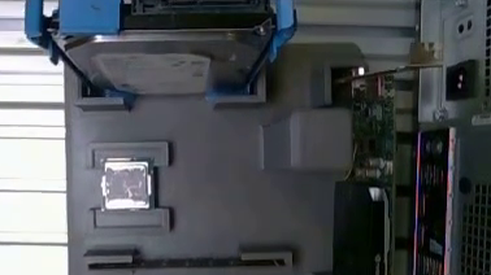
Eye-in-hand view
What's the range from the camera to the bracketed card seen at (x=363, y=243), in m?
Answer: ~0.309 meters
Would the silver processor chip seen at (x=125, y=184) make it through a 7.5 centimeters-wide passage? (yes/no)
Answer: yes
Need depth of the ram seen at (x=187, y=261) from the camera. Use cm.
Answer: ~37.1 centimeters
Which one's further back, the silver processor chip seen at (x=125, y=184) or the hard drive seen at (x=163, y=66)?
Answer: the silver processor chip
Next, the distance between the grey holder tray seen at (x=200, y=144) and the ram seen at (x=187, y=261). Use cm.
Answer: ~8.5 centimeters
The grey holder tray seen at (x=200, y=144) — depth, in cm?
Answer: ~37.1 centimeters
